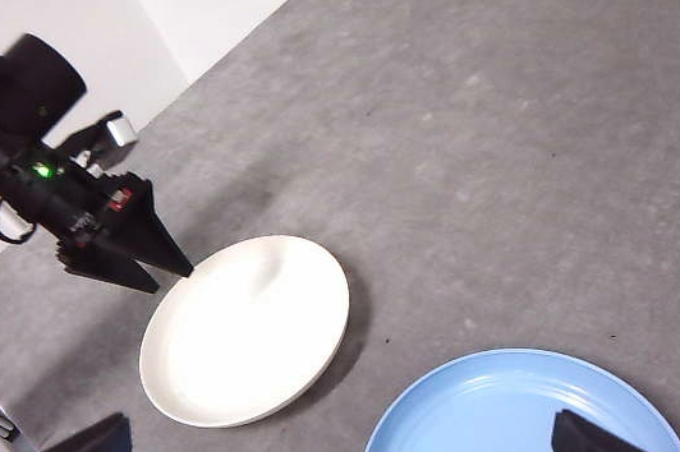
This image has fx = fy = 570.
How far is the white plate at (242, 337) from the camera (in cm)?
48.5
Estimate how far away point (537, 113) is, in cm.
57.0
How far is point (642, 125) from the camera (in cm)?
51.5
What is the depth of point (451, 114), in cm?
61.4
